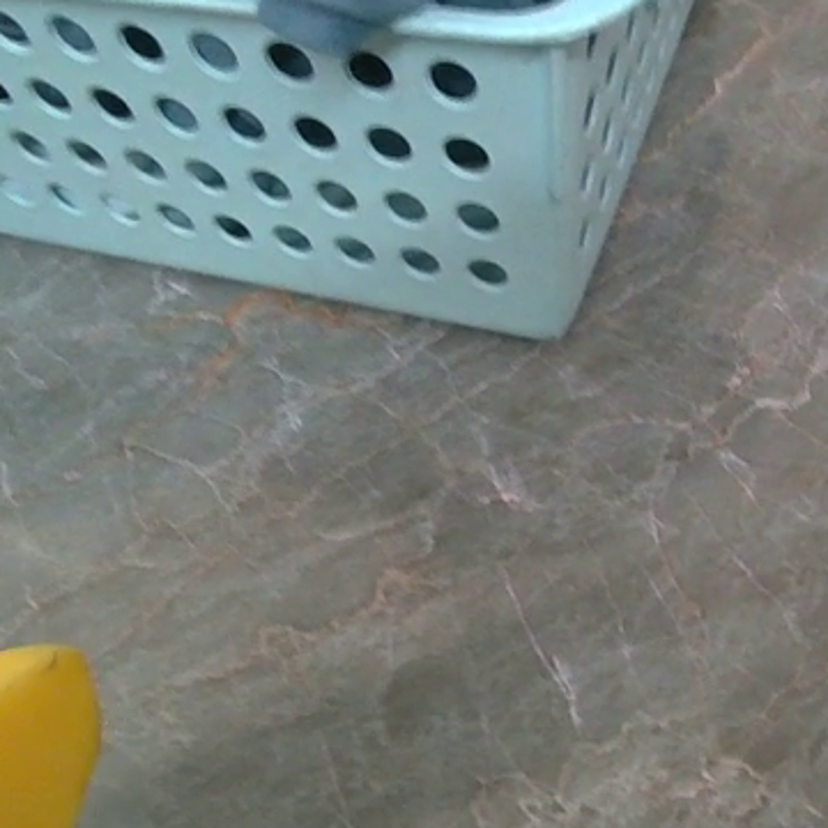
how much further does the gripper need to advance to be level with the basket at column 486, row 28
Answer in centimeters. -> 7.0
How far should the fingers shift up or down, in the wrist frame, to be in line with the basket at column 486, row 28 (centimeters)? Count down as positive. -> -5.7
